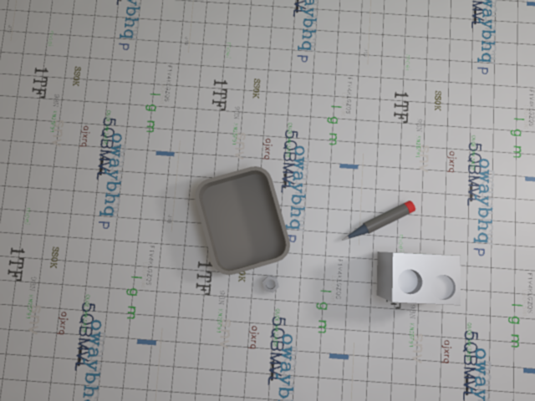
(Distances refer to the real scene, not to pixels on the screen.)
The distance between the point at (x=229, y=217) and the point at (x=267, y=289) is 10 cm.
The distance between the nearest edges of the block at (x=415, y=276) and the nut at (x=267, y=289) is 13 cm.
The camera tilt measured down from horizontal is 84 deg.
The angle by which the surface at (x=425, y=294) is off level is 0 deg.
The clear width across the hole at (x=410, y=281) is 3 cm.
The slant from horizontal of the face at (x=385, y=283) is 90 deg.
